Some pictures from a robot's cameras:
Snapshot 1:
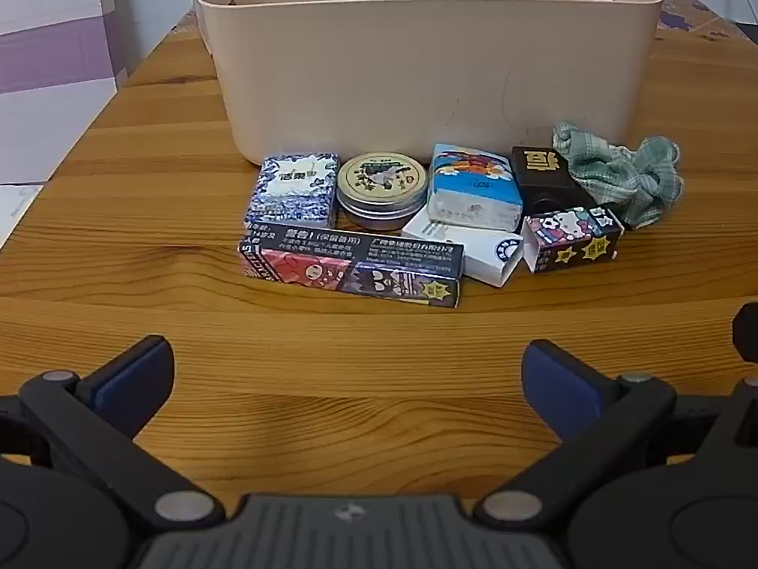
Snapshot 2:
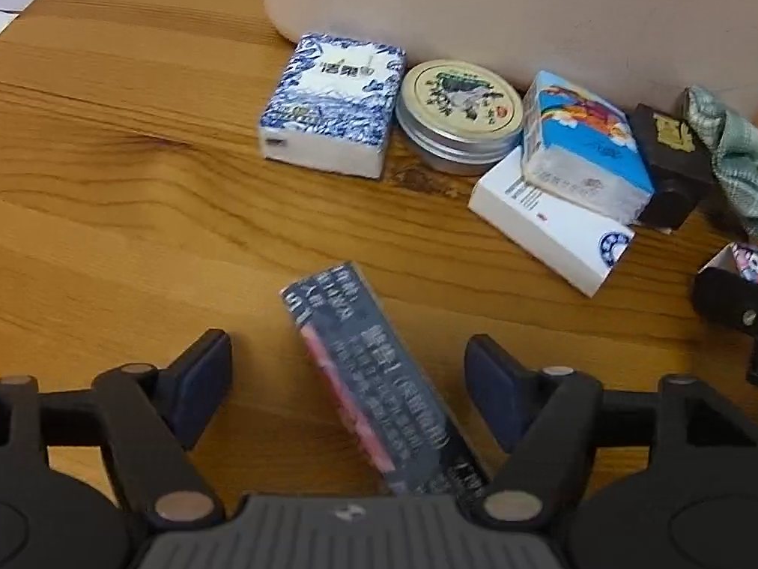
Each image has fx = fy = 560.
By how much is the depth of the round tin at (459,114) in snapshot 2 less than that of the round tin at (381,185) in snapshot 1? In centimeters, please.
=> 10.3
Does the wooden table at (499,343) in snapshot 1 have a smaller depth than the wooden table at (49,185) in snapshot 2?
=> no
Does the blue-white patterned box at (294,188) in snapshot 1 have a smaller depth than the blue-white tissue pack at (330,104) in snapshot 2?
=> no
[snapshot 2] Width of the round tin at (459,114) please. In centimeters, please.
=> 5.1
